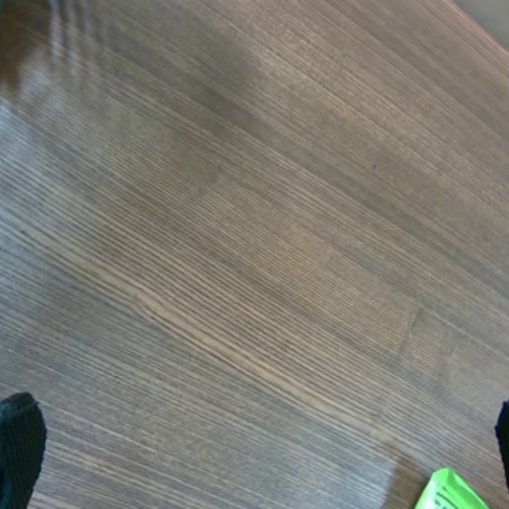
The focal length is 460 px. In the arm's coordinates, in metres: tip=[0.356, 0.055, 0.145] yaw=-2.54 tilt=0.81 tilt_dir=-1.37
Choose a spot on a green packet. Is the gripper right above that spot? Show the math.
Green packet: at (444, 485)
Spot straight below the gripper: (153, 396)
Offset right in the image ≈ 0.173 m
Offset up in the image ≈ -0.051 m
Image right, in the arm's axes = (cos(yaw), sin(yaw)) = (cos(-2.54), sin(-2.54)) = (-0.824, -0.566)
Image up, in the arm's axes = (-sin(yaw), cos(yaw)) = (0.566, -0.824)
Move = offset right × image right + offset up × image up = 0.173 × (-0.824, -0.566) + (-0.051) × (0.566, -0.824) = (-0.171, -0.056) m
Target = tip + move = (0.356, 0.055) + (-0.171, -0.056) = (0.185, -0.001) m
Distance to move = √((-0.171)² + (-0.056)²) = 0.180 m
Lined up (within 0.02 m)? 0.180 ≥ 0.02, so no
